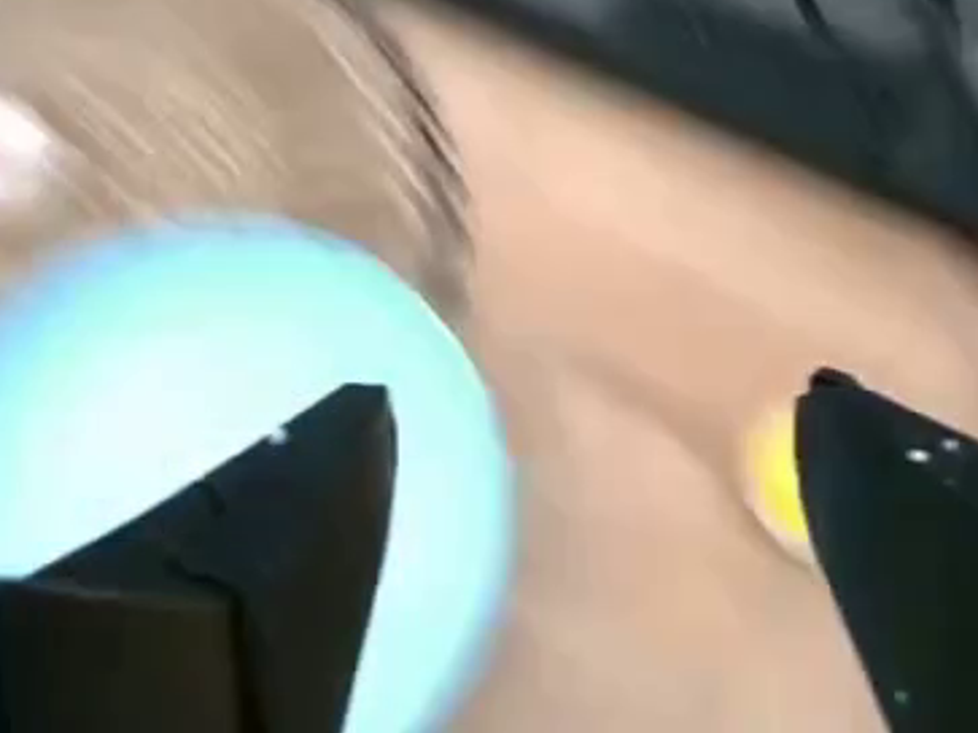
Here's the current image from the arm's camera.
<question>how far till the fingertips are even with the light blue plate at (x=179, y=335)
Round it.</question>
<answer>0.16 m.</answer>
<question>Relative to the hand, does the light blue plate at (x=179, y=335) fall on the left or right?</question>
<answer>Left.</answer>
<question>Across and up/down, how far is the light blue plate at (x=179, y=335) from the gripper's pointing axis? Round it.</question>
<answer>Left 0.12 m, then down 0.07 m.</answer>
